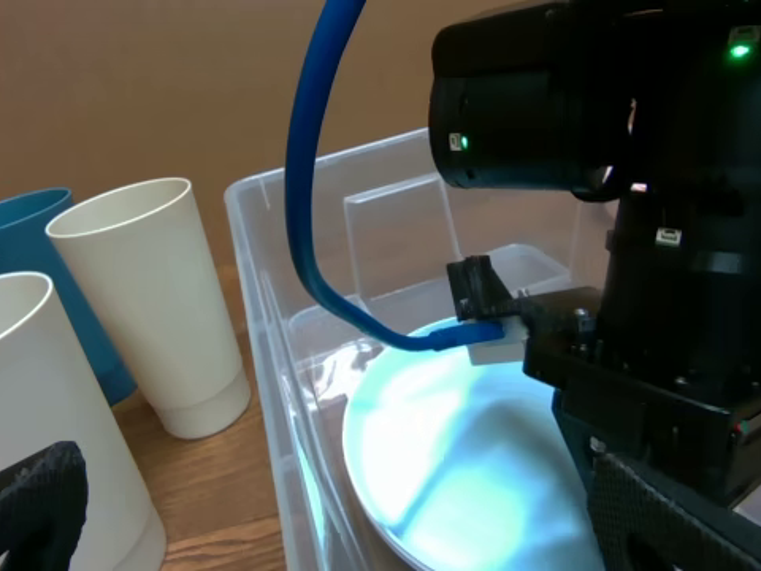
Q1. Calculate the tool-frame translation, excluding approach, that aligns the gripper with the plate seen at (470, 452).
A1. 7.1cm to the right and 13.7cm down.

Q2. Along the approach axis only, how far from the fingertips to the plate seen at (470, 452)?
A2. 14.6cm.

